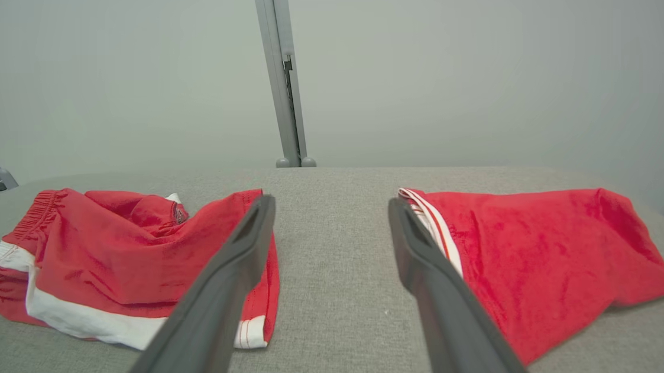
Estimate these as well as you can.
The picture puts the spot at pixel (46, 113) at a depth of eighty centimetres.
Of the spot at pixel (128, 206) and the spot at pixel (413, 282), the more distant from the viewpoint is the spot at pixel (128, 206).
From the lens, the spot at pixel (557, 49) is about fifty-six centimetres away.
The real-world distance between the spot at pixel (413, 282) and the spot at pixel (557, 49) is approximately seventy centimetres.
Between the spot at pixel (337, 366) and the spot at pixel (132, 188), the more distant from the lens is the spot at pixel (132, 188).
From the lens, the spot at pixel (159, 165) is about eighty-four centimetres away.
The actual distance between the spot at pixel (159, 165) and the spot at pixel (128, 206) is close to sixty-five centimetres.
